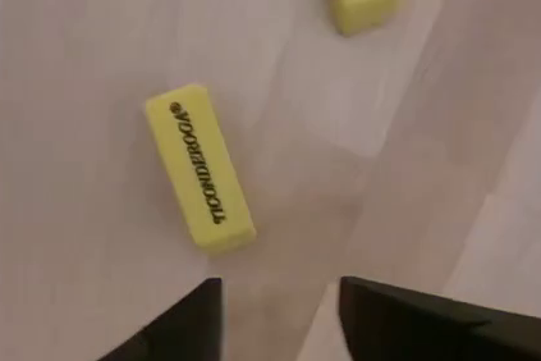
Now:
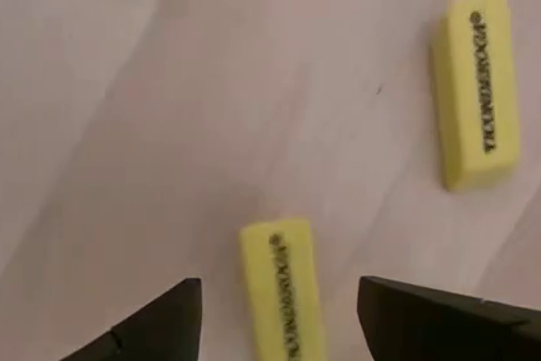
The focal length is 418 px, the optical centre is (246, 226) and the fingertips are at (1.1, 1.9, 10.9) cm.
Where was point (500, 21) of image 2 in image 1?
out of view
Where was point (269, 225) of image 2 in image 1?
[169, 96]
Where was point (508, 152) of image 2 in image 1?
out of view
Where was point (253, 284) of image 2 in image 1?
[164, 154]
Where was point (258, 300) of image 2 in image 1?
[171, 166]
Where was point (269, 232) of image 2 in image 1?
[169, 102]
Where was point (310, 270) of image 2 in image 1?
[214, 130]
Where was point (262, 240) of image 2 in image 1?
[165, 110]
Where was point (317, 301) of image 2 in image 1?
[229, 159]
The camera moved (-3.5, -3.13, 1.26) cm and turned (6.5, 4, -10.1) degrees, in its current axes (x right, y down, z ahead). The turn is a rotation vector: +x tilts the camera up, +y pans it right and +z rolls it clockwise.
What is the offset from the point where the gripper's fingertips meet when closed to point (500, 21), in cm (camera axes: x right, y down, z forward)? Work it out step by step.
Same point in image 1: out of view, so can't triangulate
Depth ≈ 12.7 cm
Right of the camera = (x - centre x) * depth / focal length = (500 - 246) * 12.7 / 418 = 7.7 cm
Down from the camera = (y - centre y) * depth / focal length = (21 - 226) * 12.7 / 418 = -6.2 cm
Offset = (right, down, depth) - fingertips = (7.7, -6.2, 12.7) - (1.1, 1.9, 10.9) = (6.6, -8.1, 1.8) cm
If I closed now, would that point be between the fingertips? no
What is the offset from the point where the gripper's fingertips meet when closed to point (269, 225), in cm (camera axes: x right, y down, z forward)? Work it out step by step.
Same point in image 1: (169, 96)
Lens distortion: small
With the camera's turn undone = (169, 96) rotated by (-6.5, -4, 10.1) degrees = (161, 131)
Parallax in x = 161 - 269 = -108 px
Pixels from centre = 161 - 246 = -85 px
Depth = (focal length * move right - pixels from centre * move ahead) / parallax = (418 * (-3.5) - (-85) * 1.26) / (-108) = (-1463 - (-107.1)) / (-108) = -1355.9 / (-108) = 12.6 cm
Right of the camera = (x - centre x) * depth / focal length = (269 - 246) * 12.6 / 418 = 0.7 cm
Down from the camera = (y - centre y) * depth / focal length = (225 - 226) * 12.6 / 418 = 0.0 cm
Offset = (right, down, depth) - fingertips = (0.7, 0.0, 12.6) - (1.1, 1.9, 10.9) = (-0.4, -1.9, 1.7) cm
If I closed now, would that point be between the fingertips? no
